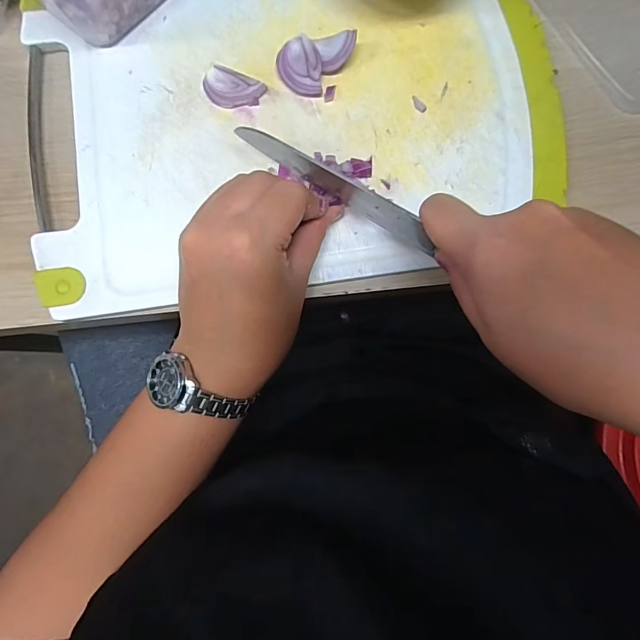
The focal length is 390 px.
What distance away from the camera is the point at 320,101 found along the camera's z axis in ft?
0.878

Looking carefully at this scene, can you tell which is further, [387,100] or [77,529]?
[387,100]

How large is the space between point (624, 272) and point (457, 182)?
0.144 meters

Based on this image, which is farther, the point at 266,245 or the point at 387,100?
the point at 387,100

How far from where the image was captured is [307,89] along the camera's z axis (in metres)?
0.264

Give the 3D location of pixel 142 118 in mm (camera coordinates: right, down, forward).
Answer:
(-119, -136, 265)

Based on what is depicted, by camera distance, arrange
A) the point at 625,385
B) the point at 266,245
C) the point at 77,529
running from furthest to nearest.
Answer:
the point at 77,529 → the point at 266,245 → the point at 625,385

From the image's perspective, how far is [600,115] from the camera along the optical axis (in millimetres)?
275

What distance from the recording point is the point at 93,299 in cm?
25.2

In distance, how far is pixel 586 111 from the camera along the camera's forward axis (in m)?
0.277

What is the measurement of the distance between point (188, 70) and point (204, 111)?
0.034m

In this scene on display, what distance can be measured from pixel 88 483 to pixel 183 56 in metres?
0.282

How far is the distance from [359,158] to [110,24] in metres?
0.186

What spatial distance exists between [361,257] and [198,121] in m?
0.145

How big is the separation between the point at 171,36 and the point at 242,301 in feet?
0.716

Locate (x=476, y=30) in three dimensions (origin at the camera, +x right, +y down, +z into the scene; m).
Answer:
(0.111, -0.206, 0.271)

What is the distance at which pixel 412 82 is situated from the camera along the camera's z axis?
0.268m

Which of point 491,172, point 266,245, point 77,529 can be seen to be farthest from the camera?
point 491,172

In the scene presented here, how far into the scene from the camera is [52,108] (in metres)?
0.278

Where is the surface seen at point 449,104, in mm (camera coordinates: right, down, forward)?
(90, -150, 266)

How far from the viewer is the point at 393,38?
0.889 ft

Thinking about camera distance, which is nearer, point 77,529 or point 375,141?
point 77,529

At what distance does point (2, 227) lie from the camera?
27.2 centimetres
